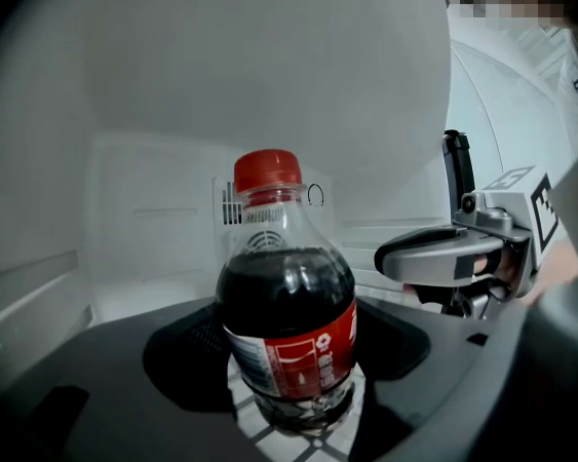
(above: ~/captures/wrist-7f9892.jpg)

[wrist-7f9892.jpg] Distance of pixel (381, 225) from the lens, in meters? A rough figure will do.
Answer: The depth is 0.24 m.
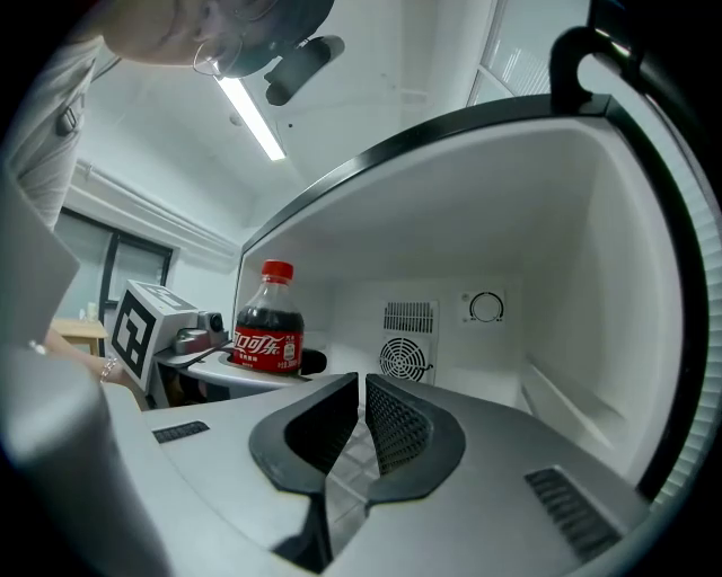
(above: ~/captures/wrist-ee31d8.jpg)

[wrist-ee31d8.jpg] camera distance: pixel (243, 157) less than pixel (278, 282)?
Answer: No
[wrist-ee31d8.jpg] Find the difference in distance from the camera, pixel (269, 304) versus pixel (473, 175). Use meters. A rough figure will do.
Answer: 0.06 m farther.
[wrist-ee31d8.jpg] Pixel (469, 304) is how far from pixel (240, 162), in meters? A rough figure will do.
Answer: Just about 3.26 m.
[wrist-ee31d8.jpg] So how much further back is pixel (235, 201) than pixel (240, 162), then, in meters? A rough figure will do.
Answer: Just about 0.37 m.
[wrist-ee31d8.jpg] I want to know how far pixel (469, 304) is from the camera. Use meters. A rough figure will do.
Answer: 0.21 m or so.
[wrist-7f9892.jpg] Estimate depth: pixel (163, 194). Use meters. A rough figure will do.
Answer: It's roughly 0.11 m from the lens.
